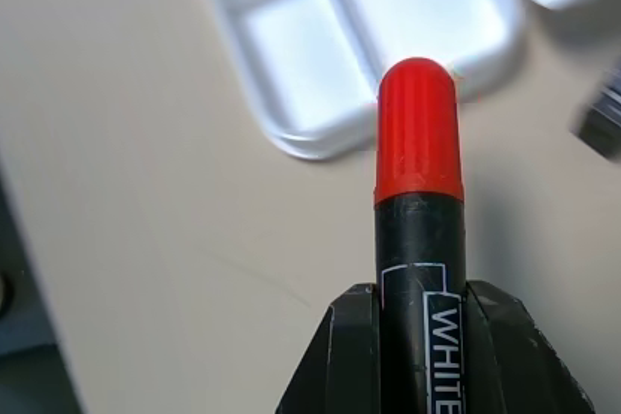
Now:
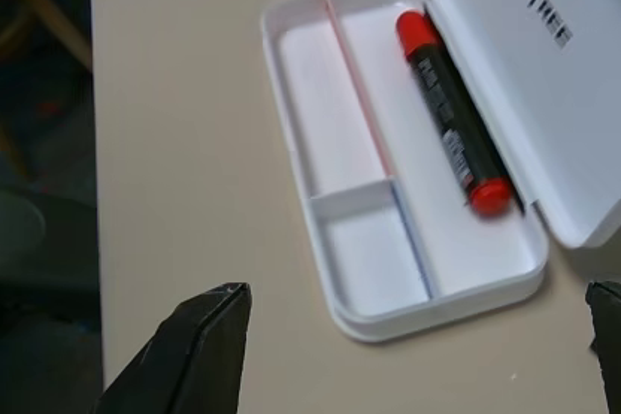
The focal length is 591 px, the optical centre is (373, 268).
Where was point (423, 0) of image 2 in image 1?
out of view
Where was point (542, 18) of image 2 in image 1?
out of view
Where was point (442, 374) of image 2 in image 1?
hidden
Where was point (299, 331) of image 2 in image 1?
[233, 157]
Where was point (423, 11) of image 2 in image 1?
out of view
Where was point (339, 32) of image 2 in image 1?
out of view
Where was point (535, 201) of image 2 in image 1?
out of view
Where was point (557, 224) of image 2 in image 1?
out of view
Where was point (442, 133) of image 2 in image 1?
out of view
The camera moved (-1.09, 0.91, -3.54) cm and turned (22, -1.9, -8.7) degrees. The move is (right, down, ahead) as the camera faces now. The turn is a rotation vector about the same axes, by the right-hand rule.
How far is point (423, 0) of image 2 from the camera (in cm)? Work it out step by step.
In image 1: out of view, so can't triangulate
Estimated depth ~ 30.9 cm
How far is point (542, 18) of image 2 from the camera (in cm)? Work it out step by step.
In image 1: out of view, so can't triangulate
Estimated depth ~ 22.9 cm
